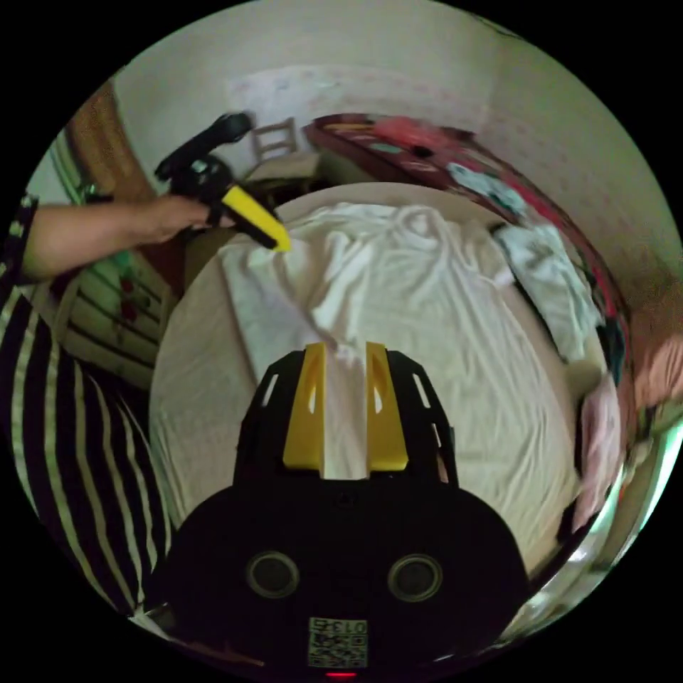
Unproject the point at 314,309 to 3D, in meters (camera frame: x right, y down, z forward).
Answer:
(-0.041, -0.053, 0.276)

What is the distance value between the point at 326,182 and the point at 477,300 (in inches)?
75.23

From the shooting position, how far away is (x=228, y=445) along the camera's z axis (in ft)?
0.706

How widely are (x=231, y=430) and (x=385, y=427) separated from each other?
23.4cm

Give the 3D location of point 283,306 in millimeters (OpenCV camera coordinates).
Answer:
(-87, -60, 279)

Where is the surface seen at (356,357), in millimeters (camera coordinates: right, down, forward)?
(17, 12, 252)

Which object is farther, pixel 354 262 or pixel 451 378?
pixel 354 262

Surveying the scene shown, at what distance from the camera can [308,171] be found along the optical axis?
1023 mm

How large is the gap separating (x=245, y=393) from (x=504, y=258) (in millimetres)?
508

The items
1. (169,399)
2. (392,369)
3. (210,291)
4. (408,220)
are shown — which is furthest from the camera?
(408,220)

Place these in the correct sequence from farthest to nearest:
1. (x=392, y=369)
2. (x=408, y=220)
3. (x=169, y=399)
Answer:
(x=408, y=220) > (x=169, y=399) > (x=392, y=369)

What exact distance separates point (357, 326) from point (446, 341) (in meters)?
0.134

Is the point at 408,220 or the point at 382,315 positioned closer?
the point at 382,315

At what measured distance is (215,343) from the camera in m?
0.262

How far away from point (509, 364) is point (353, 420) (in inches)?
10.51

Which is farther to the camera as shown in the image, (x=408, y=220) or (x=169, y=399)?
(x=408, y=220)

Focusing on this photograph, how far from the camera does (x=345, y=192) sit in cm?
40.8

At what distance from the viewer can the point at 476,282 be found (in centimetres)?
31.3

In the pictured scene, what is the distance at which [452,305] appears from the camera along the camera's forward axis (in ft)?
0.961

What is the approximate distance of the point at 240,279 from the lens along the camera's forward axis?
0.295 meters

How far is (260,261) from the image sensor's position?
308mm

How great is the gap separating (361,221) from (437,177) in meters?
0.634

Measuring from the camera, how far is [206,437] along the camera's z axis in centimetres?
21.7
